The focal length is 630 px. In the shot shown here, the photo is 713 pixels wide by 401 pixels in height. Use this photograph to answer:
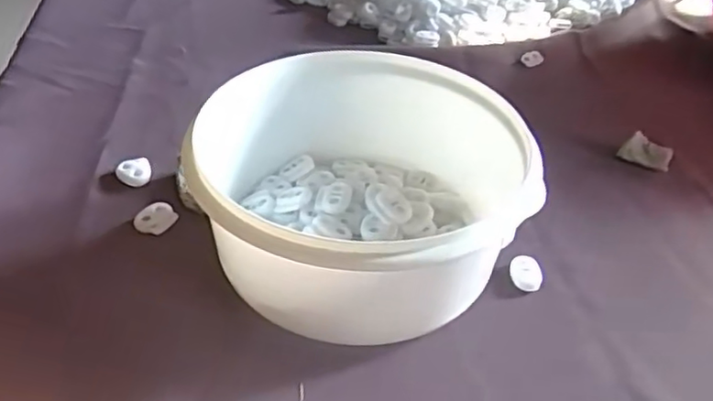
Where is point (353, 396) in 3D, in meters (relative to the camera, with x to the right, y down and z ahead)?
(-0.001, 0.086, 0.273)

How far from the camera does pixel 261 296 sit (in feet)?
0.92

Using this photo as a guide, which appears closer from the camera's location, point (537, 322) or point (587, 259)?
point (537, 322)

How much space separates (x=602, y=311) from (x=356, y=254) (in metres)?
0.15

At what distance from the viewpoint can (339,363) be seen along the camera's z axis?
28.7cm

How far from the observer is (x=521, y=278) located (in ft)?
1.06

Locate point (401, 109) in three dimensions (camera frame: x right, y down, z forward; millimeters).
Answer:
(27, -53, 367)

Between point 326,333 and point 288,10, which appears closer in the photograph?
point 326,333

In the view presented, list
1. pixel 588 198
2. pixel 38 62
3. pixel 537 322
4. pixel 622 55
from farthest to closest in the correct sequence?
pixel 622 55
pixel 38 62
pixel 588 198
pixel 537 322

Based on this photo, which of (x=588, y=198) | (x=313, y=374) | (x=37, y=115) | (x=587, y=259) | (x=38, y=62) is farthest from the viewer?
(x=38, y=62)

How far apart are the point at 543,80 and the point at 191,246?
0.31 m

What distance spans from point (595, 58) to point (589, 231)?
22.3cm

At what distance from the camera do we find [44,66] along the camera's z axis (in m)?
0.47

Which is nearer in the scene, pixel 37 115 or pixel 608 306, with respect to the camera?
pixel 608 306

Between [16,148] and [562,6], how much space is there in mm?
453

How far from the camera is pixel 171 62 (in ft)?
1.60

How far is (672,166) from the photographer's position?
40.5cm

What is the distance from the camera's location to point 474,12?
53.6 centimetres

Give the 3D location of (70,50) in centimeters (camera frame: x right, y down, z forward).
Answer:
(-22.5, -11.8, 49.2)

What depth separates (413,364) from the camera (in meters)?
0.28

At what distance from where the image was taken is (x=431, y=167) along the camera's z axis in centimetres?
37.6

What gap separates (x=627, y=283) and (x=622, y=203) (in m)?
0.07

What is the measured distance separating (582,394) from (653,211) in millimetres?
153
